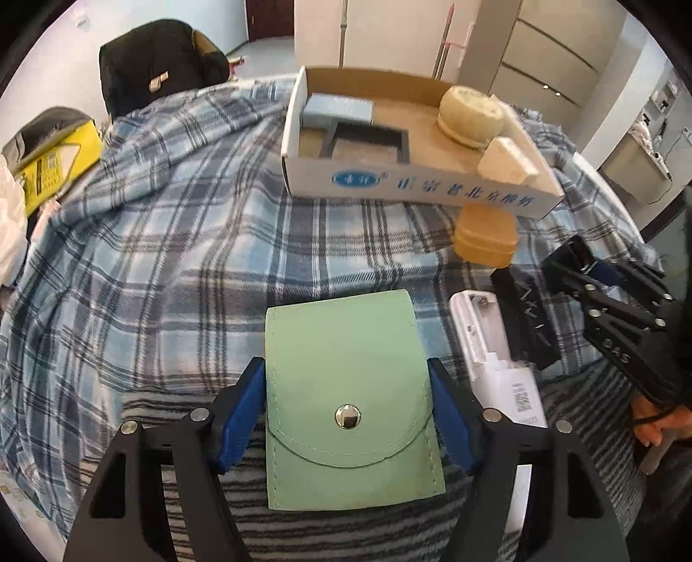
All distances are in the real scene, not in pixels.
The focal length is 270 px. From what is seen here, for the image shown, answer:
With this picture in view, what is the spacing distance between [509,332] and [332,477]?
0.118 meters

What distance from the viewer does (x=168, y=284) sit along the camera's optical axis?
0.147 metres

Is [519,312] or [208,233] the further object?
[208,233]

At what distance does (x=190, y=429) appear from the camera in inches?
2.50

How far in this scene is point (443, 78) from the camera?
1.095 meters

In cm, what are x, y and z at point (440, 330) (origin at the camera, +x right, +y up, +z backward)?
(5.8, -2.3, -15.4)

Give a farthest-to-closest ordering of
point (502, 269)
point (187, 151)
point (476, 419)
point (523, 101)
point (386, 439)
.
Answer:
point (523, 101), point (187, 151), point (502, 269), point (386, 439), point (476, 419)

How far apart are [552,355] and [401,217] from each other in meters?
0.139

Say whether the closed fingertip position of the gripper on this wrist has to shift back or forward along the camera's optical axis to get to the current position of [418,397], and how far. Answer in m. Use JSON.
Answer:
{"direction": "back", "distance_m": 0.030}

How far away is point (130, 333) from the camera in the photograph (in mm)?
136

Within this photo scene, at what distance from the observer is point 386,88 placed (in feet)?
0.804

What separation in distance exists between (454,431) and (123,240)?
0.852 ft

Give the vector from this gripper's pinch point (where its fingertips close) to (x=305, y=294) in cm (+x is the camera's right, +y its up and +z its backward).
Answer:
(-2.2, 3.3, -1.4)

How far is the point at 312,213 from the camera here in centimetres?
18.4

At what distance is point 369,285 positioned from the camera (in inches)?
5.92

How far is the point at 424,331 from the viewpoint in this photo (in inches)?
6.00

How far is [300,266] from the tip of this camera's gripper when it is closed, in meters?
0.064

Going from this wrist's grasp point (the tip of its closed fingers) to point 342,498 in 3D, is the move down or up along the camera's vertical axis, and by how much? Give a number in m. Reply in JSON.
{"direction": "down", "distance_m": 0.043}

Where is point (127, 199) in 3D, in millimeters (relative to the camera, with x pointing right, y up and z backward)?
(-197, 84, -169)

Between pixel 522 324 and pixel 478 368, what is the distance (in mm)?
37

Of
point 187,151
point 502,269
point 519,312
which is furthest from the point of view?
point 187,151

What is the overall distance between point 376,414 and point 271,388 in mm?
45

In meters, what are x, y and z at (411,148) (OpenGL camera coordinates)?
(0.062, 0.136, -0.222)

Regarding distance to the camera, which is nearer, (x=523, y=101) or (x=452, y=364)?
(x=452, y=364)

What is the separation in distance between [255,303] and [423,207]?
5.52 inches

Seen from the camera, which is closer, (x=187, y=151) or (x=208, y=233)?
(x=208, y=233)

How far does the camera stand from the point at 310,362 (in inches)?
4.37
